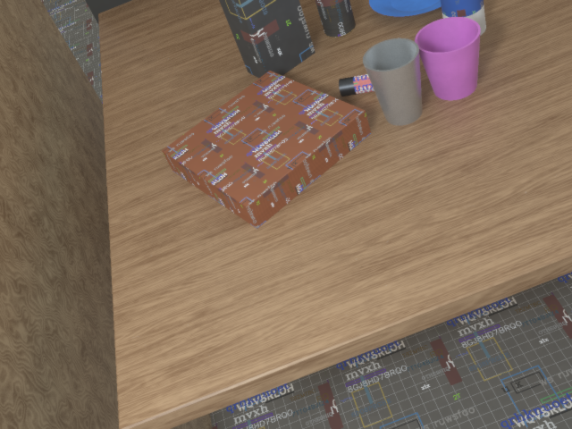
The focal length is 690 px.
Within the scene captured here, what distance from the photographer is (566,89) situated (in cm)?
86.9

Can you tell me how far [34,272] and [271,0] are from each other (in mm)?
511

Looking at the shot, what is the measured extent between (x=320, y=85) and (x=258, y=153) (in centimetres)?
20.4

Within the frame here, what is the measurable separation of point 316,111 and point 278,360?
0.365 meters

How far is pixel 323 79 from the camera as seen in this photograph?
1.049 meters

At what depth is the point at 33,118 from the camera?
3.694 ft

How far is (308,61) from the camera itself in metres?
1.099

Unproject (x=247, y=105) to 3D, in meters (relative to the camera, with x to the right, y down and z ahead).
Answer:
(-0.056, -0.156, 0.985)

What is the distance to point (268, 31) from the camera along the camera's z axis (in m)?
1.039

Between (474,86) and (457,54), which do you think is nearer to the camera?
(457,54)

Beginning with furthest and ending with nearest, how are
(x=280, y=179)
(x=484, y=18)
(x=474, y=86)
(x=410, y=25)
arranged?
(x=410, y=25) → (x=484, y=18) → (x=474, y=86) → (x=280, y=179)

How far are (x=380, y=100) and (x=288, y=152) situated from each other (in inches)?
5.57

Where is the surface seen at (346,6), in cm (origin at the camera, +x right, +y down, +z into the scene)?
(9.6, -33.0, 108.8)

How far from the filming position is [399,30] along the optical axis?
1.082m

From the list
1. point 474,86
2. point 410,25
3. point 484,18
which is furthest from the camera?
point 410,25

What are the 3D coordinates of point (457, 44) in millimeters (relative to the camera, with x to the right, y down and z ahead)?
(233, -232, 928)

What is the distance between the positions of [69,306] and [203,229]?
23.9 cm

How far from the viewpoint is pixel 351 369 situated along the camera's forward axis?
1469 millimetres

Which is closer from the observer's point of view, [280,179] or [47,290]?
[280,179]

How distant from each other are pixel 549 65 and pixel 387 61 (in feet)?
0.716

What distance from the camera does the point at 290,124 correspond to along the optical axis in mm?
922

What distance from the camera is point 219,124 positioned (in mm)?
972

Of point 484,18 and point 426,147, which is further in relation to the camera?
point 484,18
